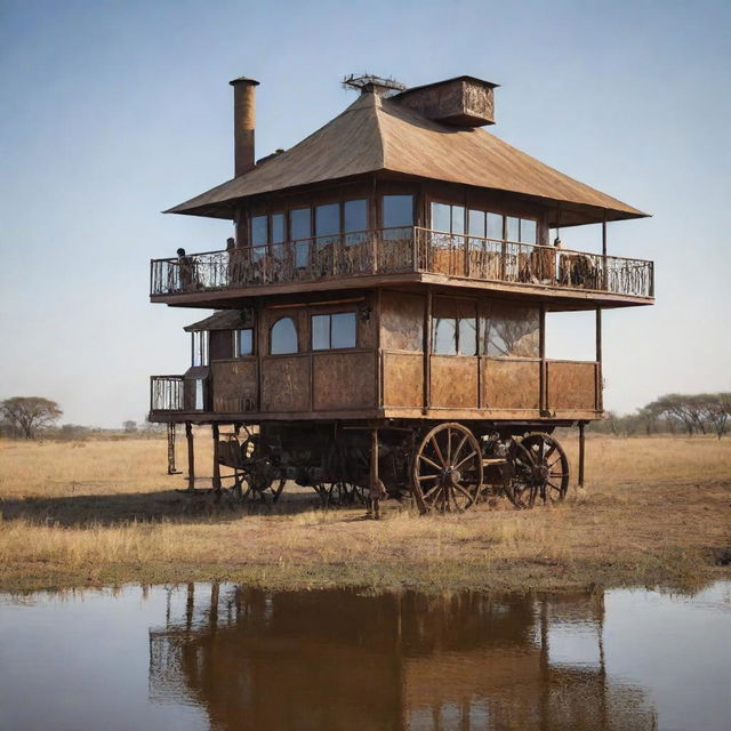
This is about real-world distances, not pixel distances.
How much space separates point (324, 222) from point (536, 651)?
1689 centimetres

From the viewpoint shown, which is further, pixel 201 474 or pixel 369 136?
pixel 201 474

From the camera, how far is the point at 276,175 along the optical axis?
29344 mm

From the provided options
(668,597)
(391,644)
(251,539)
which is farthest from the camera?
(251,539)

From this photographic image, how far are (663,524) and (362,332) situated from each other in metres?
8.21

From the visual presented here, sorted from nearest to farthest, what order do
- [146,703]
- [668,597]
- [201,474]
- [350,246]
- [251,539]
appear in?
[146,703] < [668,597] < [251,539] < [350,246] < [201,474]

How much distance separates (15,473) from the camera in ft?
142

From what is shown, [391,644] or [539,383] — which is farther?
[539,383]

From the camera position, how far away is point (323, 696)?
37.6ft

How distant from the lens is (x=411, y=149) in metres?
27.8

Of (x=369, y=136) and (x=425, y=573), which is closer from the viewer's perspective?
(x=425, y=573)

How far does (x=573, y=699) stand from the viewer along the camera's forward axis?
1135 centimetres

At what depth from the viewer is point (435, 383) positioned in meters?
27.2

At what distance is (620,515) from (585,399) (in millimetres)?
5840

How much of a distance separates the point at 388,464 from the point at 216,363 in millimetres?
5376

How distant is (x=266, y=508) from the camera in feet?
95.4

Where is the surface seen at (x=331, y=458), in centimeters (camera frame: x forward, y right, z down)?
(2948, -87, 241)

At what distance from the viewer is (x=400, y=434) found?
29016 mm

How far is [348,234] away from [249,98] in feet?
26.8

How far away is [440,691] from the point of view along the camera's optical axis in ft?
38.1

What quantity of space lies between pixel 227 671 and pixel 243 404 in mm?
16679

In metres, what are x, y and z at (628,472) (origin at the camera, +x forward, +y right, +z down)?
(43.12, 9.97, 4.05)

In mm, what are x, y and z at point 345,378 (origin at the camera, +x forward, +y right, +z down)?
(26516, -466, 306)
